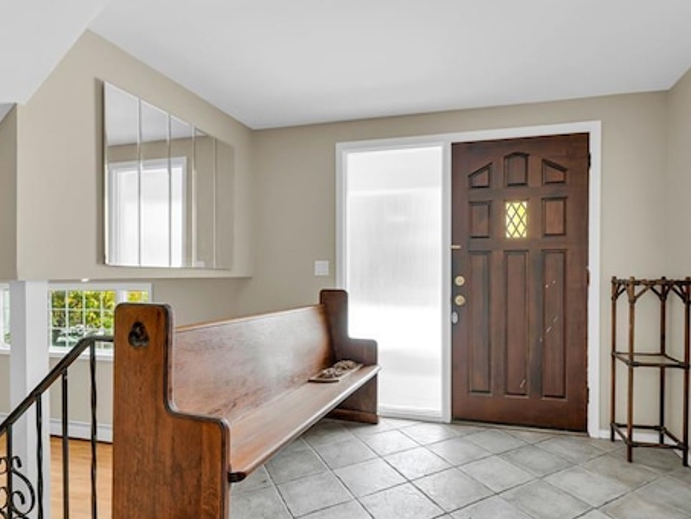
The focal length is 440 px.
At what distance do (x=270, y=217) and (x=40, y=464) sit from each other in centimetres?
242

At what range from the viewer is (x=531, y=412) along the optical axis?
309cm

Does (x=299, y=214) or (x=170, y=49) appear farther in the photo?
(x=299, y=214)

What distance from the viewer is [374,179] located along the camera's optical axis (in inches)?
143

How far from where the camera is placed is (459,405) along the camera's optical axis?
326cm

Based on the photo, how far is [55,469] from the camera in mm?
4262

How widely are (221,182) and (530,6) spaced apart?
2476 millimetres

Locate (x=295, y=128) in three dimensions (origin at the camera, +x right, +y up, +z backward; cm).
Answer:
(-41, 110, -386)

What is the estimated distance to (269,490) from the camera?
2.29 metres

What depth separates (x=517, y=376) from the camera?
10.3ft

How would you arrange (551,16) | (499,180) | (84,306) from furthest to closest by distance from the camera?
(84,306), (499,180), (551,16)

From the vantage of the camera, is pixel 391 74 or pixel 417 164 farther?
pixel 417 164

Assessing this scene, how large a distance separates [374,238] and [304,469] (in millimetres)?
1810

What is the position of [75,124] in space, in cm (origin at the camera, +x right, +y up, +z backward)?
(-137, 68, -244)

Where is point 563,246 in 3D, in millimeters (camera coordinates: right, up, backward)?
(1581, 93, -3058)

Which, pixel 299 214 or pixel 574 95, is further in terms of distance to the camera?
pixel 299 214

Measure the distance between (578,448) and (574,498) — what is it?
2.44 ft

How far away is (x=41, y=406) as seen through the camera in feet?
7.00

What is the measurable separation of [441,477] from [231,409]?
3.94ft

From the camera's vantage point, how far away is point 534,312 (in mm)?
3105

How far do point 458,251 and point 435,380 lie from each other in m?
1.03

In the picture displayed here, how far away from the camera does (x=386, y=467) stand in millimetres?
2486

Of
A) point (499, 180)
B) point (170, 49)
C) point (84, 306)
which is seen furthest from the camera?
point (84, 306)
